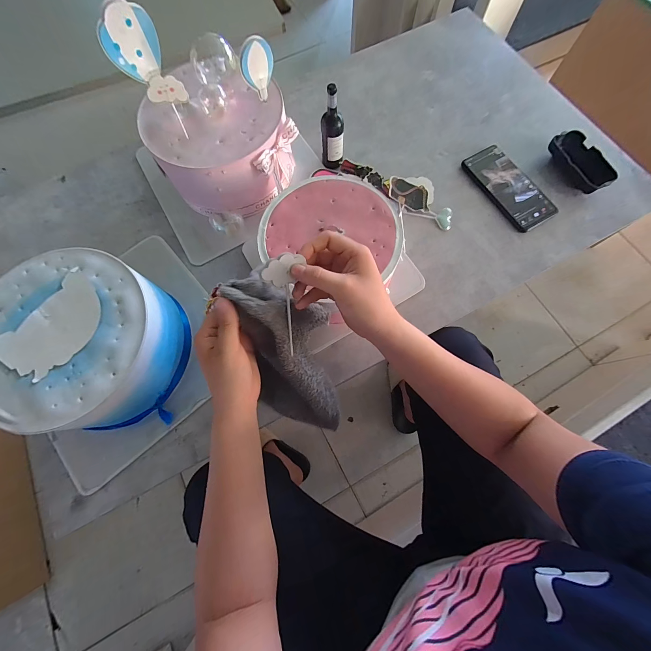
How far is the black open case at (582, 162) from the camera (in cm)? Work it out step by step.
Edges: (556, 135), (600, 188)
True span across the view ≈ 11.1 cm
Apparent span = √((600 - 556)² + (188 - 135)²) = 69 px
Focal length ≈ 280 px
Distance from the camera = focal length × true span / apparent span = 280 × 11.1 / 69 = 45.0 cm
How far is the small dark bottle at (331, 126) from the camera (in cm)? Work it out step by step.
Edges: (331, 82), (331, 169)
True span across the view ≈ 13.2 cm
Apparent span = 169 - 82 = 87 px
Distance from the camera = focal length × true span / apparent span = 280 × 13.2 / 87 = 42.5 cm
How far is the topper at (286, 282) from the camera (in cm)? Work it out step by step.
Edges: (303, 256), (290, 354)
True span across the view ≈ 9.6 cm
Apparent span = √((303 - 290)² + (354 - 256)²) = 99 px
Distance from the camera = focal length × true span / apparent span = 280 × 9.6 / 99 = 27.2 cm
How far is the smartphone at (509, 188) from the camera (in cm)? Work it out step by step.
Edges: (477, 152), (541, 223)
True span across the view ≈ 15.4 cm
Apparent span = √((541 - 477)² + (223 - 152)²) = 96 px
Distance from the camera = focal length × true span / apparent span = 280 × 15.4 / 96 = 44.9 cm
